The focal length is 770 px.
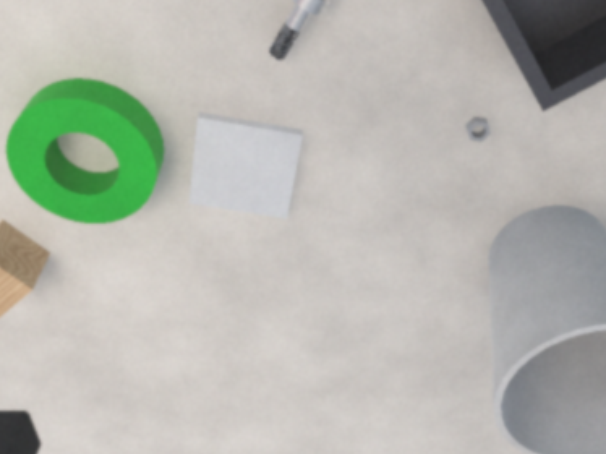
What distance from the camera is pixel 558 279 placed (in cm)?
31.5

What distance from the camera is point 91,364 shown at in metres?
0.443

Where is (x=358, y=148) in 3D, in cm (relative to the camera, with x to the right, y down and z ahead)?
(2.6, -3.6, 35.2)

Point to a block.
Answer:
(0, 269)

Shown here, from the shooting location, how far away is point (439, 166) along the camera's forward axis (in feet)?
1.167

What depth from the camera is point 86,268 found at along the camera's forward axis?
0.401m

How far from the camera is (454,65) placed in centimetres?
32.5

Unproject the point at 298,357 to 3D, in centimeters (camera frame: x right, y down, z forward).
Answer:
(-0.2, 7.3, 43.5)

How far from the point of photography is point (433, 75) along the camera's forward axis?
32.8cm

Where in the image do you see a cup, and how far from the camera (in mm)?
(590, 373), 361 mm

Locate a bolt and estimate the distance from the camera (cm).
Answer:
[298, 15], 30.3 cm

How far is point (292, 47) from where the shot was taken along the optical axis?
0.324 m

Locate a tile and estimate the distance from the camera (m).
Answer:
[243,164], 0.353 m

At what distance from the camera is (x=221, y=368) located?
1.451ft

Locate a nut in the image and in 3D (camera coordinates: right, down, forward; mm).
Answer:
(482, 133), at (80, -42, 342)
